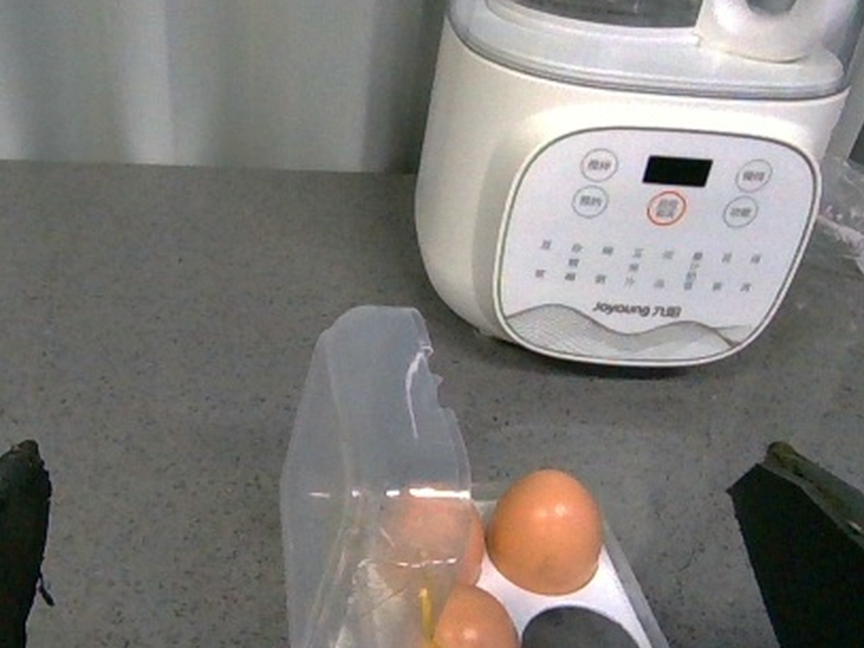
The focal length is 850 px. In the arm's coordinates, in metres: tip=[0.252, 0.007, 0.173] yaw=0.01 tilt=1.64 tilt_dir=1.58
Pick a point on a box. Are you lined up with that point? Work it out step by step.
Box: pixel (614, 589)
Spot straight below the gripper: below the image
Gap right in the image ≈ 0.108 m
Gap up in the image ≈ 0.151 m
Image right, in the arm's axes = (cos(yaw), sin(yaw)) = (cos(0.01), sin(0.01)) = (1.000, 0.010)
Image up, in the arm's axes = (-sin(yaw), cos(yaw)) = (-0.010, 1.000)
Move = gap right × image right + gap up × image up = 0.108 × (1.000, 0.010) + 0.151 × (-0.010, 1.000) = (0.106, 0.152) m
Goal = tip + move = (0.252, 0.007) + (0.106, 0.152) = (0.358, 0.159) m
Length of the move = √(0.106² + 0.152²) = 0.185 m
Lined up (within 0.02 m)? 0.185 ≥ 0.02, so no
